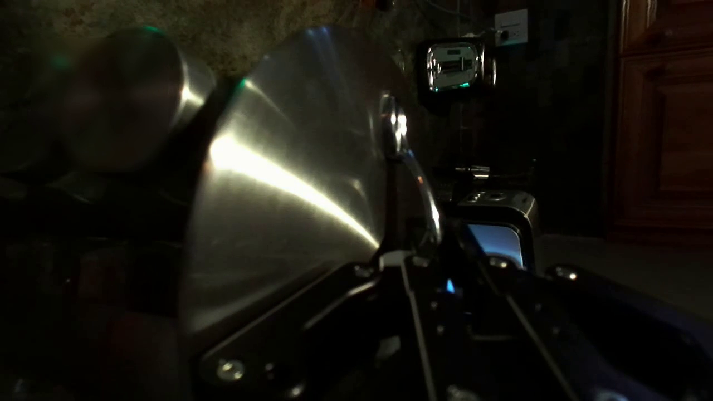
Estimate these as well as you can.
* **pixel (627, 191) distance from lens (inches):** 42.8
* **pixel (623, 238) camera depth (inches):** 43.9
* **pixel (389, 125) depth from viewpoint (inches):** 6.0
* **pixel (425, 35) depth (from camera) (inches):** 47.6
